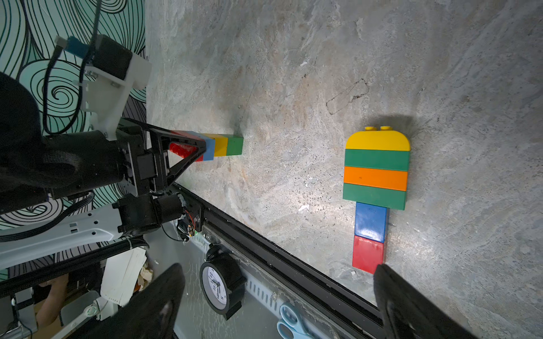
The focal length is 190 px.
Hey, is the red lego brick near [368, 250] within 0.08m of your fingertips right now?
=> no
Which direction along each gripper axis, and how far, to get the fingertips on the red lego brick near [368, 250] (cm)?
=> right by 10.5cm, down by 9.1cm, forward by 9.7cm
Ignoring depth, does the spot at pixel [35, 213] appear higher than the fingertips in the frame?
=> yes
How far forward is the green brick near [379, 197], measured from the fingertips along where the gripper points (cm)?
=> 11.2cm
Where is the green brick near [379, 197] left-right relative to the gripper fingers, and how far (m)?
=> right by 0.111m
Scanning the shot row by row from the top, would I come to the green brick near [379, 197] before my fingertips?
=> yes
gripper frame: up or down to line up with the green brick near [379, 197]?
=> down
